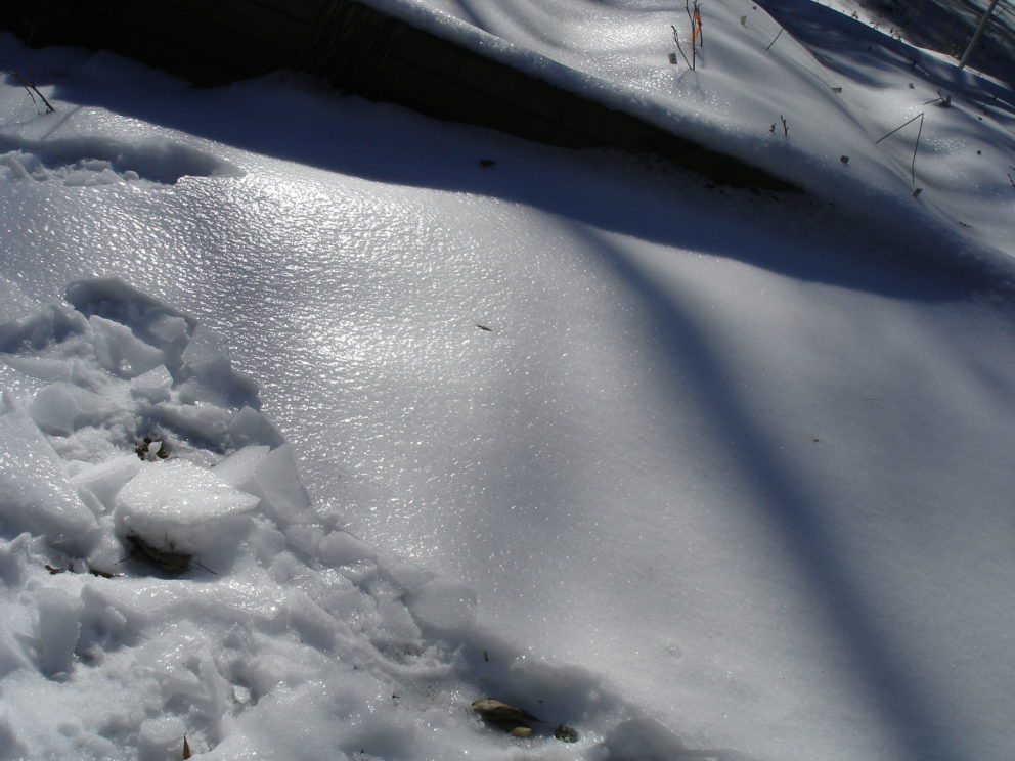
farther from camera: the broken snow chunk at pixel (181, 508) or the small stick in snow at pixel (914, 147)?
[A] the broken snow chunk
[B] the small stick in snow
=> [B] the small stick in snow
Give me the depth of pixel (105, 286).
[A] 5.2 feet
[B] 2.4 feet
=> [A] 5.2 feet
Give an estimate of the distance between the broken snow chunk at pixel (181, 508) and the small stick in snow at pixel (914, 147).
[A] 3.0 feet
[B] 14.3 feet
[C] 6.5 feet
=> [C] 6.5 feet
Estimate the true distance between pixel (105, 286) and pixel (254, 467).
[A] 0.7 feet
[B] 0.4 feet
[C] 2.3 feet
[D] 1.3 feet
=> [D] 1.3 feet
